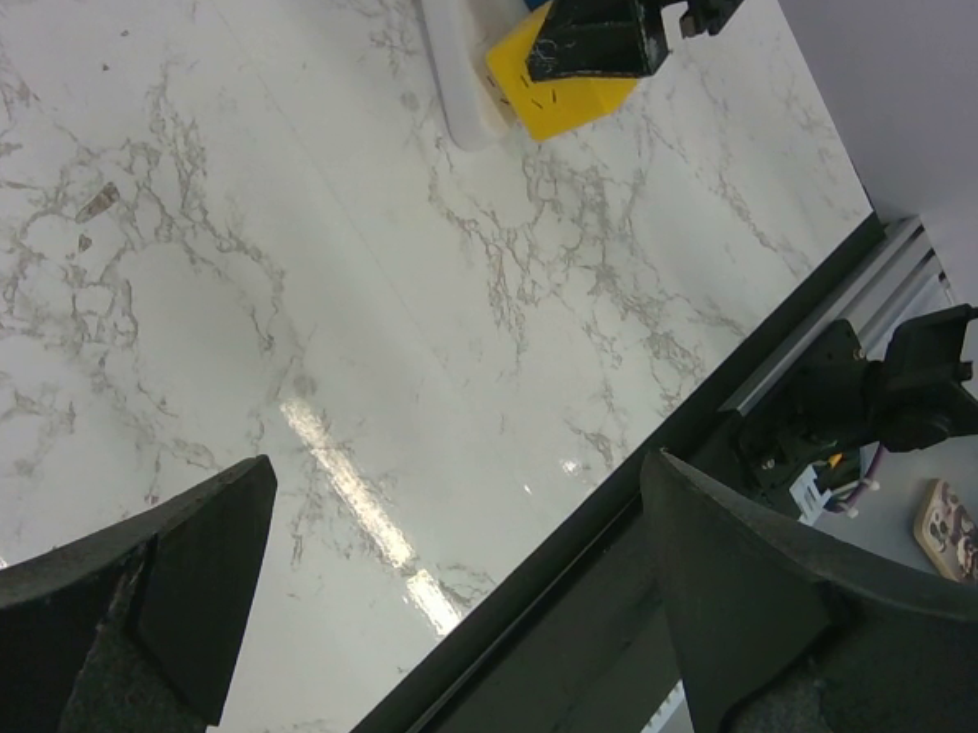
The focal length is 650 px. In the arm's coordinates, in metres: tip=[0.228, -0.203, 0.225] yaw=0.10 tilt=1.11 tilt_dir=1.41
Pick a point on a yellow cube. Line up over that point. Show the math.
Yellow cube: pixel (560, 86)
Spot straight below the gripper: (275, 488)
Error right in the picture ≈ 0.124 m
Error up in the picture ≈ 0.215 m
Picture right, in the arm's axes = (cos(yaw), sin(yaw)) = (cos(0.10), sin(0.10)) = (0.995, 0.100)
Picture up, in the arm's axes = (-sin(yaw), cos(yaw)) = (-0.100, 0.995)
Move = error right × picture right + error up × picture up = 0.124 × (0.995, 0.100) + 0.215 × (-0.100, 0.995) = (0.102, 0.226) m
Target = tip + move = (0.228, -0.203) + (0.102, 0.226) = (0.330, 0.023) m
Length of the move = √(0.102² + 0.226²) = 0.248 m
Lined up already (within 0.02 m)? 0.248 ≥ 0.02, so no
